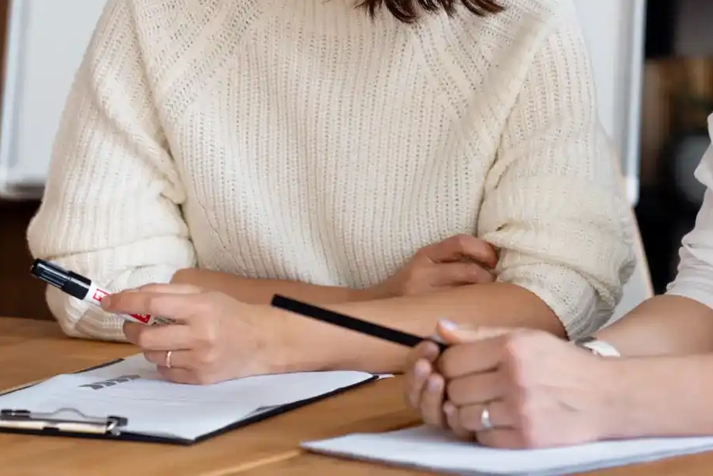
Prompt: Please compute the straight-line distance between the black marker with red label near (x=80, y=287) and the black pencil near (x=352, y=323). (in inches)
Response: 9.8 inches

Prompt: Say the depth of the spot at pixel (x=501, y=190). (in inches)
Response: 85.6 inches

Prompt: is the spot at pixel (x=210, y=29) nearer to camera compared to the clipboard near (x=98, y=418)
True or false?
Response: False

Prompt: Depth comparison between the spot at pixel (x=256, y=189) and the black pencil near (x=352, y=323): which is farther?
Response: The spot at pixel (x=256, y=189)

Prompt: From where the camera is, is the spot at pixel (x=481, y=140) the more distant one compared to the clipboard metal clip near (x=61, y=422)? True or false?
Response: True

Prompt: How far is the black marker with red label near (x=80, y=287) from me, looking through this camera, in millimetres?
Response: 1988 millimetres

